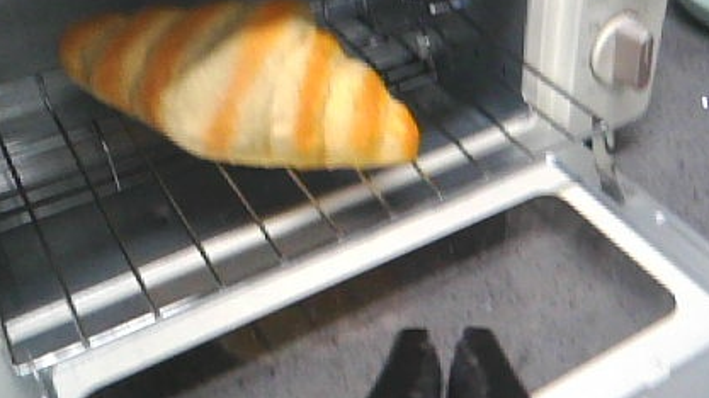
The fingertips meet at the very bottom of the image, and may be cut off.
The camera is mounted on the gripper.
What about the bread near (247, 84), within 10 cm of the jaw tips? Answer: no
